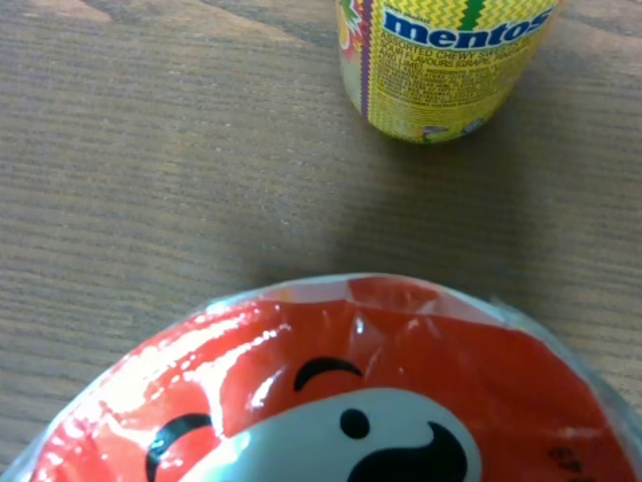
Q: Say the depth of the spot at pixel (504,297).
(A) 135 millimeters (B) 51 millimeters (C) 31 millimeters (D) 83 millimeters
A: A
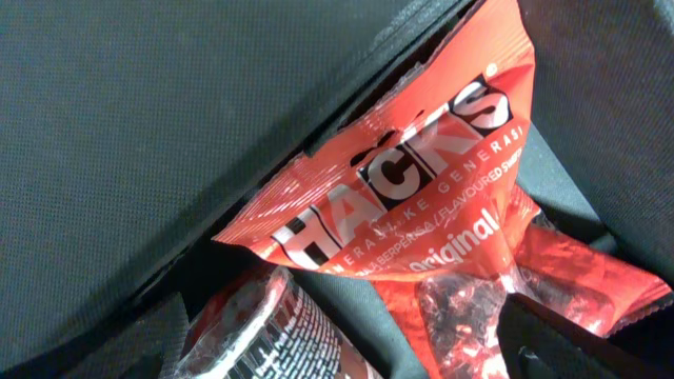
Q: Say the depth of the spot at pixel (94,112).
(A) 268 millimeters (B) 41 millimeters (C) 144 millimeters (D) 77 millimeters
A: D
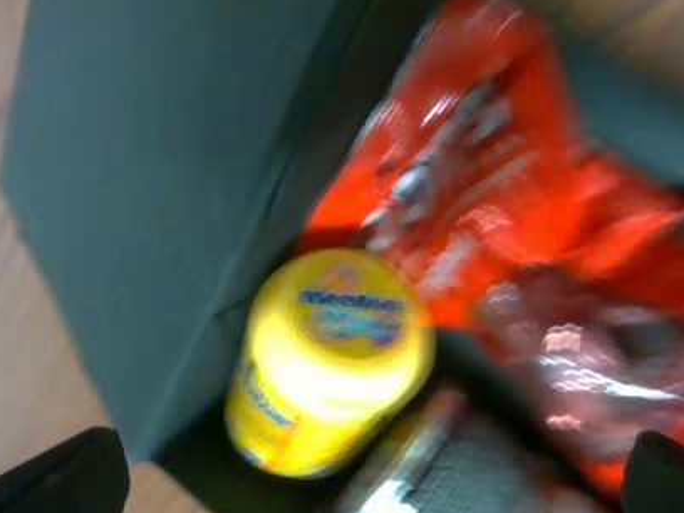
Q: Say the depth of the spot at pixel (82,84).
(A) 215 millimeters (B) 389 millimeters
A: A
